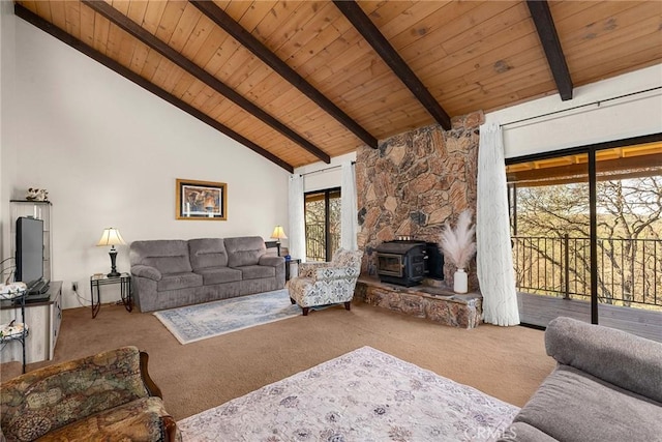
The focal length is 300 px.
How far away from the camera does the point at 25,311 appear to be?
2621mm

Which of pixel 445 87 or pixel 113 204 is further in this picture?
pixel 113 204

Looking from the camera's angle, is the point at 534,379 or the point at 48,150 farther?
the point at 48,150

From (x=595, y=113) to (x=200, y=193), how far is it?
18.5 ft

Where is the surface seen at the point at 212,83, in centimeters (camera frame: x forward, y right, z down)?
(439, -171, -199)

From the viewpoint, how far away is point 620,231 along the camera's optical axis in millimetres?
3539

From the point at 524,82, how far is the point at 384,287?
2.83m

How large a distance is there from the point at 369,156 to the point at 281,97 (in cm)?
166

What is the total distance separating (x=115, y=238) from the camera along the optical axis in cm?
438

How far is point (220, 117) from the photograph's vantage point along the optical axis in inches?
217

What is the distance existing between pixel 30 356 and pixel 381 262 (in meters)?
3.81

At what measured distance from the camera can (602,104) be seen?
2.86 meters

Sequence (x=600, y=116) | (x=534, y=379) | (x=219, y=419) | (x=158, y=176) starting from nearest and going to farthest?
1. (x=219, y=419)
2. (x=534, y=379)
3. (x=600, y=116)
4. (x=158, y=176)

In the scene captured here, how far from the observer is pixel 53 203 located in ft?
13.9

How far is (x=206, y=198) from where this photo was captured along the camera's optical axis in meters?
5.66

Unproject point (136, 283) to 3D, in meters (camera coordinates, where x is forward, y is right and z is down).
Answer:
(4.29, -2.75, 0.88)

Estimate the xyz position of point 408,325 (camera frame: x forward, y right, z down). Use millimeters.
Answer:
(3494, 887, 1202)

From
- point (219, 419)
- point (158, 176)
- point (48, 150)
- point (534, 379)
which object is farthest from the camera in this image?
point (158, 176)

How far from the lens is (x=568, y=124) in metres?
3.08

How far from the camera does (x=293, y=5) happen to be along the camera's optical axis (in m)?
2.98

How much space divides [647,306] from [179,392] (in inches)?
195

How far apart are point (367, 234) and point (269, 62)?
9.55 feet
